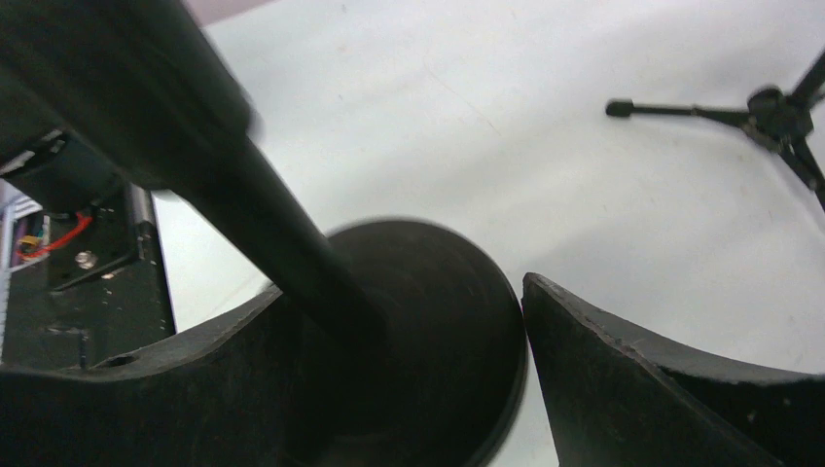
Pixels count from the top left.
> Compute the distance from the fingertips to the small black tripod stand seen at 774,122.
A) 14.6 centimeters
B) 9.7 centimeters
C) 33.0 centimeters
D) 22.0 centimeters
C)
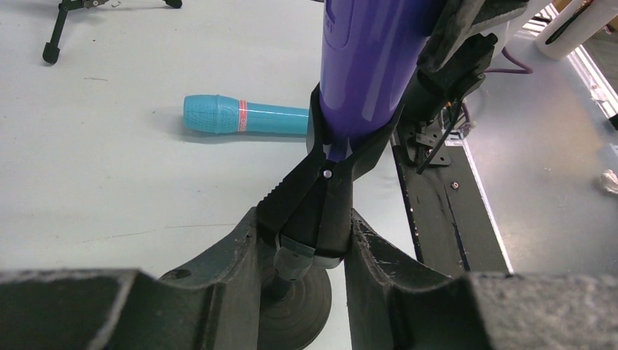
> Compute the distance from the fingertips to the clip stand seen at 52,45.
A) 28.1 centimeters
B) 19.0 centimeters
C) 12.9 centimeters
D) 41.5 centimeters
D)
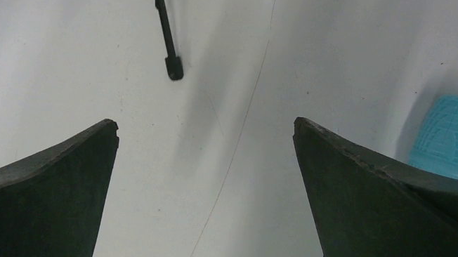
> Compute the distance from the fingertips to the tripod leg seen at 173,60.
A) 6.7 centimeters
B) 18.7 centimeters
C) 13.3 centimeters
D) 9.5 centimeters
C)
